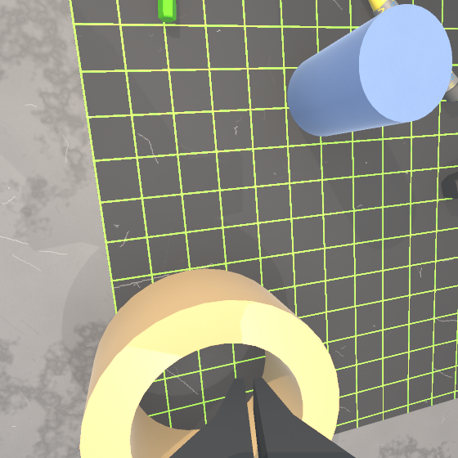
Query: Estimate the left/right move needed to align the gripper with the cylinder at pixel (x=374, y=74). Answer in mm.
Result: right by 46
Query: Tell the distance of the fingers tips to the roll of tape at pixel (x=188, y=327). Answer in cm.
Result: 3.4
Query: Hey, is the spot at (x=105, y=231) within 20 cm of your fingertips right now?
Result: yes
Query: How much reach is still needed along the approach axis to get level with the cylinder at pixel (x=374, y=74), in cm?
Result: 1.4
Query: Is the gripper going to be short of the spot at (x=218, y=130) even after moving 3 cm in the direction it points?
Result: yes
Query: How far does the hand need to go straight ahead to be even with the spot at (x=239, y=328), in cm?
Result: 1.5
